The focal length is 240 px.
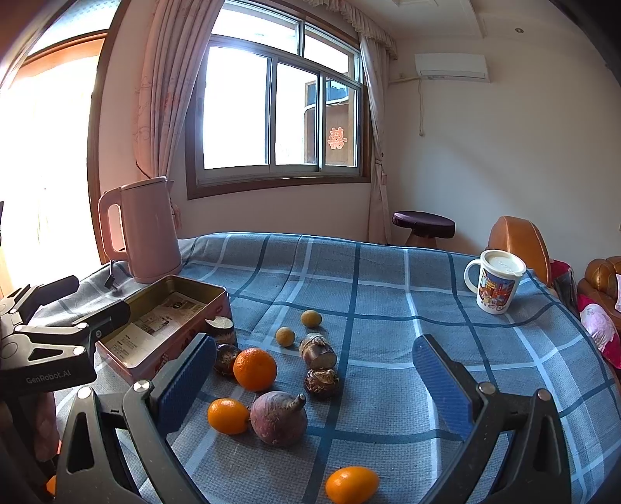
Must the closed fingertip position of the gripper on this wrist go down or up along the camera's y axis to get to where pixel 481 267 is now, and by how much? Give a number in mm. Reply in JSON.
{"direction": "up", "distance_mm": 35}

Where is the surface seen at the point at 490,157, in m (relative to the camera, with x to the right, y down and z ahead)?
(1.724, -1.064, 1.659)

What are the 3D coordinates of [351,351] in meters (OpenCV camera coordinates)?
(0.049, 0.110, 0.294)

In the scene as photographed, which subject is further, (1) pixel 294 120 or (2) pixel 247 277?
(1) pixel 294 120

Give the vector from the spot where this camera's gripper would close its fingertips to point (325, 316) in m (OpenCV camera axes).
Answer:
(0.019, 0.042, 0.238)

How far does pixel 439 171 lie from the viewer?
2.085 m

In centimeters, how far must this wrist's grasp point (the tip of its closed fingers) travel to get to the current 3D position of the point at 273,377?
13.5

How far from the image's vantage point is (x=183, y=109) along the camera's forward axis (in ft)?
2.702

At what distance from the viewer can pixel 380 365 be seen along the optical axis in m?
0.268

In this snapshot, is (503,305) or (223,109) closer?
(503,305)

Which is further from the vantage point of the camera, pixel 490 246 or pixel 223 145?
pixel 490 246

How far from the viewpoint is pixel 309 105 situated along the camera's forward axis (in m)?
1.638

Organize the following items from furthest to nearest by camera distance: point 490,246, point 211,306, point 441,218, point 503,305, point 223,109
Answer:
1. point 441,218
2. point 490,246
3. point 223,109
4. point 503,305
5. point 211,306

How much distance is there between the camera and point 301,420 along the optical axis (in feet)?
0.555

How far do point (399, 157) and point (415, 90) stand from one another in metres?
0.837

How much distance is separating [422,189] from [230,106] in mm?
2024

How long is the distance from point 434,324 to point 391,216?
236.4 cm

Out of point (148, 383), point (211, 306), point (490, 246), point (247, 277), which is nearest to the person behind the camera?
point (148, 383)

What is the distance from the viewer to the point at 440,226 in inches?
71.91

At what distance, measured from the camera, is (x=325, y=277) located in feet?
1.547

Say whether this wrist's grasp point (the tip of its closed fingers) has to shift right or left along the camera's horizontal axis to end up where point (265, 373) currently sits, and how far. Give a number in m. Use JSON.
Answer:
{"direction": "left", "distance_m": 0.050}

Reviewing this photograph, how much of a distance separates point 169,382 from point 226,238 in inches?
20.75

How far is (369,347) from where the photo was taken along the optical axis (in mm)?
300

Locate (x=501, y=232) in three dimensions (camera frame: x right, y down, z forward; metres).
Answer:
(1.166, -0.213, 1.125)

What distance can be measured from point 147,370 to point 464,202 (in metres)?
2.616

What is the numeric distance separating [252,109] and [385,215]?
169.7 cm

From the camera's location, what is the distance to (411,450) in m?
0.156
